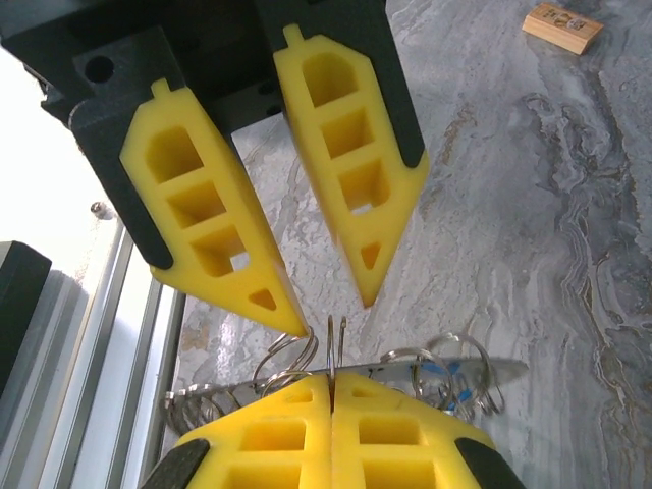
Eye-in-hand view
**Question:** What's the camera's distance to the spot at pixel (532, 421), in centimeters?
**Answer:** Roughly 21.5 cm.

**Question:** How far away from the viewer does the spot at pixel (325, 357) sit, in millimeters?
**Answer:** Roughly 242 mm.

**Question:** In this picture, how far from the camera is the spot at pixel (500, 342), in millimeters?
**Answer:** Roughly 237 mm.

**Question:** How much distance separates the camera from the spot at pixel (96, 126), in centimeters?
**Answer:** Roughly 8.2 cm.

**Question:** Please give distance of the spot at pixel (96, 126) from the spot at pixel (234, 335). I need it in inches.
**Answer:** Roughly 7.5 in.

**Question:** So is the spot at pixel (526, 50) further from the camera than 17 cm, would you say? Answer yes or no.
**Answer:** Yes.

